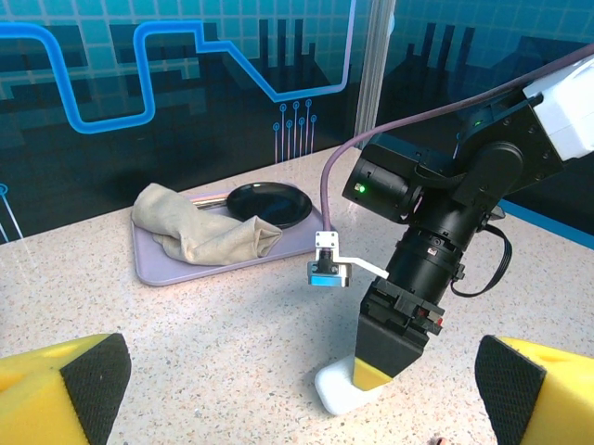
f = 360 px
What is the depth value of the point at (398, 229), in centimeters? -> 62.8 centimeters
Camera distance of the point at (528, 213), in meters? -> 0.714 meters
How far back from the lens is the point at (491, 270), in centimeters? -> 54.4 centimeters
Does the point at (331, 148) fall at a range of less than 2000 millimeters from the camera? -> yes
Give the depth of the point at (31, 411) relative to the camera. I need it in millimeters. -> 62 millimeters
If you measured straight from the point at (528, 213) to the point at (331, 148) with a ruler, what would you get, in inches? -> 18.2 inches
